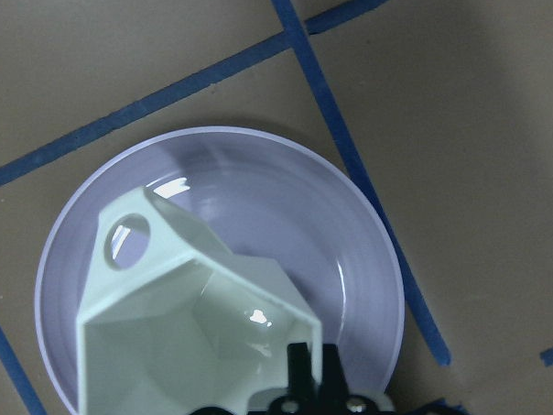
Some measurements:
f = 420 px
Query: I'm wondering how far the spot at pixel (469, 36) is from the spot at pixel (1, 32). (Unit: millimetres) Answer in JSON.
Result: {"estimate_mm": 265}
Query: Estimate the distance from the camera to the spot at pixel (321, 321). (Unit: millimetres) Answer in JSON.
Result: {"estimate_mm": 249}
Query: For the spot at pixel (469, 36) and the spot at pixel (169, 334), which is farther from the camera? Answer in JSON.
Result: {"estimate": "spot at pixel (469, 36)"}
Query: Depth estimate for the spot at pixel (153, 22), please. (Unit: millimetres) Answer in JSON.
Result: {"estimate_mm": 240}
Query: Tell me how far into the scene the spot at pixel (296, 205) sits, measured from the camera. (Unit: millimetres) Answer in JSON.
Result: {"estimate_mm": 241}
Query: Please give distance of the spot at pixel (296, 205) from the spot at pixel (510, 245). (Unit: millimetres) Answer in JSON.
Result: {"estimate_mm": 130}
